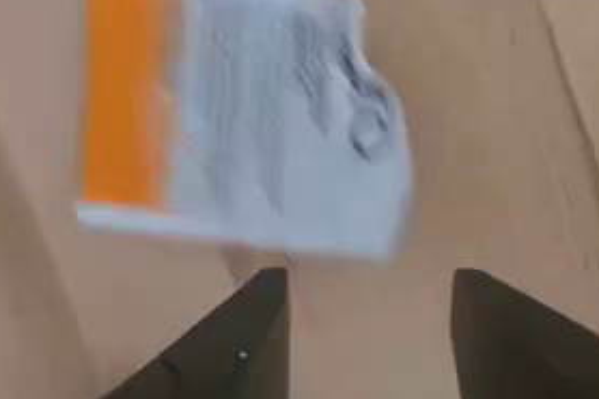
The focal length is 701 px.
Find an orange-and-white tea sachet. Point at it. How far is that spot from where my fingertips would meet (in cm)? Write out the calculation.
Where the fingertips would meet: pixel (381, 297), depth: about 10.9 cm
Orange-and-white tea sachet: pixel (233, 110), depth: about 16.0 cm
Ahead = object depth - fingertip depth = 16.0 - 10.9 = 5.1 cm
Right of the fingertips: about -2.9 cm
Down from the fingertips: about -3.4 cm
Distance = sqrt(ahead^2 + right^2 + down^2) = sqrt(5.1^2 + (-2.9)^2 + (-3.4)^2) = 6.8 cm
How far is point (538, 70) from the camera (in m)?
0.16
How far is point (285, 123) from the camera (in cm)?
15.8
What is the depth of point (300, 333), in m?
0.17
